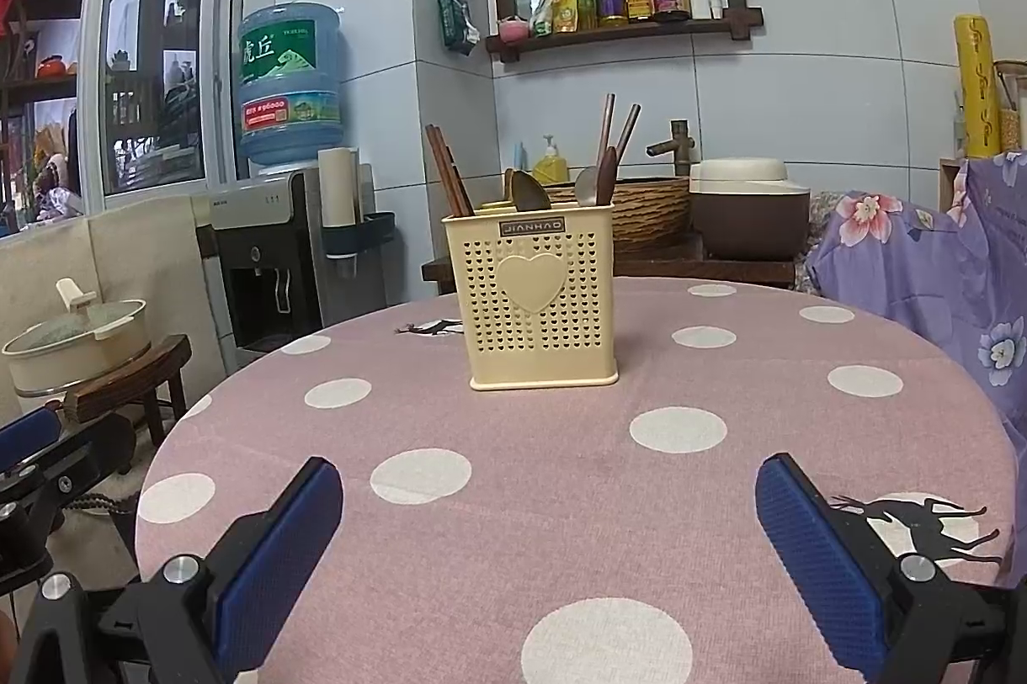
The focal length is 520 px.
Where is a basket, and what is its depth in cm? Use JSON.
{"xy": [530, 276], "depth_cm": 42.6}
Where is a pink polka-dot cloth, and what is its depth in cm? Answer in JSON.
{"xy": [549, 629], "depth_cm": 19.7}
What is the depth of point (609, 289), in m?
0.429
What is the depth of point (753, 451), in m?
0.319
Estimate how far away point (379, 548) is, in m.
0.256
